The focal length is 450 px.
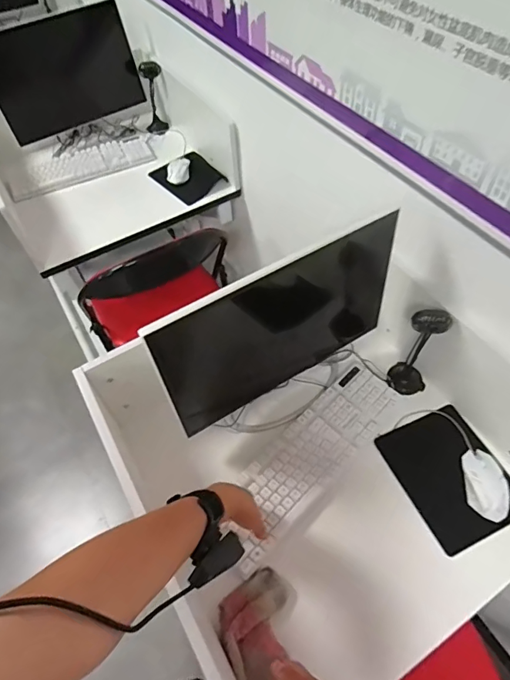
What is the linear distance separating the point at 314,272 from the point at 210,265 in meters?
0.436

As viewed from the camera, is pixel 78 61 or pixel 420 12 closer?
pixel 420 12

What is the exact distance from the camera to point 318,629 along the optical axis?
2.241 ft

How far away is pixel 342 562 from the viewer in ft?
2.408

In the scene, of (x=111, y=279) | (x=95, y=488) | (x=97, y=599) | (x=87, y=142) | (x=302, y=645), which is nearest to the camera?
(x=97, y=599)

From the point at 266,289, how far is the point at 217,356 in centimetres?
24.0

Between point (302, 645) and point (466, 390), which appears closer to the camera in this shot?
point (302, 645)

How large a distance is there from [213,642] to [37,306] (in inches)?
65.63

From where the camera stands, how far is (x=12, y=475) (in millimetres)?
1505

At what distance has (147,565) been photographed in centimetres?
39.4

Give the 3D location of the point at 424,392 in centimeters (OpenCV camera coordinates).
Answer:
(33.6, 10.4, 88.8)

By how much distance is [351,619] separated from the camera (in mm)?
689

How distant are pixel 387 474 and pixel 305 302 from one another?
1.625 ft

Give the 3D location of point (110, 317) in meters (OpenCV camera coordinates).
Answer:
(-0.452, -0.071, 1.402)

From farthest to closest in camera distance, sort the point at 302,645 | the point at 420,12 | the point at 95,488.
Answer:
the point at 95,488, the point at 302,645, the point at 420,12

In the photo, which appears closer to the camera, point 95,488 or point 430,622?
point 430,622

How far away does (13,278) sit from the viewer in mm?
1835

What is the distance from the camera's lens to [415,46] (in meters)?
0.566

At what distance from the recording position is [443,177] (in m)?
0.694

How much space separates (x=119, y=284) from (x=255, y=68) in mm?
570

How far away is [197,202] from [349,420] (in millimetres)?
728

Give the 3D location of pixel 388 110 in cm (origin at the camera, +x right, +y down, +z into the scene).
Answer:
(19.7, -34.0, 66.1)

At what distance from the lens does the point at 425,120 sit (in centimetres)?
61.1
